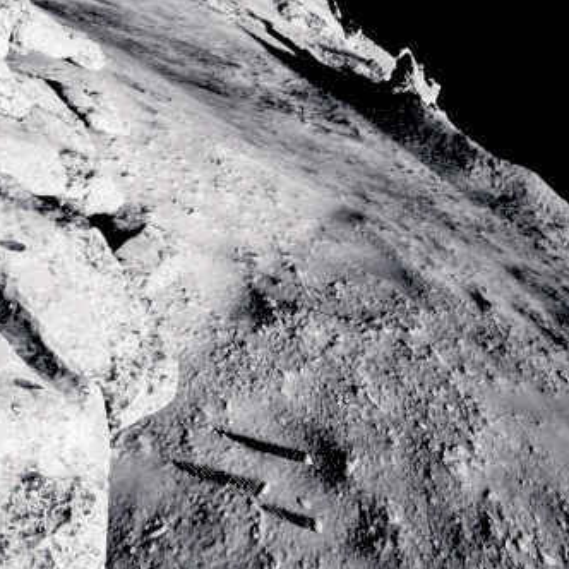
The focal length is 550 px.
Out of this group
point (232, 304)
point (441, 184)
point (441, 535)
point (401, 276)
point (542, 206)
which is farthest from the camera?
point (542, 206)

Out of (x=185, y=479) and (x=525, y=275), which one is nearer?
(x=185, y=479)

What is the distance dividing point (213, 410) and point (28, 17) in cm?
329

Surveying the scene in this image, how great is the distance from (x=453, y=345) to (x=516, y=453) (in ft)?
4.08

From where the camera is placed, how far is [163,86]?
9.09 m

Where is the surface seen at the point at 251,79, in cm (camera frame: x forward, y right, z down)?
(2441, -146, -936)

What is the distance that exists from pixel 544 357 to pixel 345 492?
11.3 feet

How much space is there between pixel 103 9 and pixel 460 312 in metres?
20.6

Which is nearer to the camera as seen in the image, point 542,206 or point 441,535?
point 441,535

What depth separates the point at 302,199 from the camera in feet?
20.9

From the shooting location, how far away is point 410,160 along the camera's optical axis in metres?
23.5

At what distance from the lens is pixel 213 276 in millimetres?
3863

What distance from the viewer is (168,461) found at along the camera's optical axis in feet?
8.01

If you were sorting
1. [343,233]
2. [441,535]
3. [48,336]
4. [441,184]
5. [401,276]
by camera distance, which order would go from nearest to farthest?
1. [48,336]
2. [441,535]
3. [401,276]
4. [343,233]
5. [441,184]

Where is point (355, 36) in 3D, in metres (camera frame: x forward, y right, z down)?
(55.75, 7.63, -26.84)

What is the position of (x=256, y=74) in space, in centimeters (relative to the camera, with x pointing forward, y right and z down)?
(2677, -136, -1054)

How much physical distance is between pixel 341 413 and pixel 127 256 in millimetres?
1415

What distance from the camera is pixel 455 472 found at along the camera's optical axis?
9.98 ft

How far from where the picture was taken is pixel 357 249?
19.2 feet

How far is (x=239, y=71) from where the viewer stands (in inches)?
983

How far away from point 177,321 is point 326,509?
133 cm

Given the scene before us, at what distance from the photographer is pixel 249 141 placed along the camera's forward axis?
27.9ft

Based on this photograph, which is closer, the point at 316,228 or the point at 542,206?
the point at 316,228
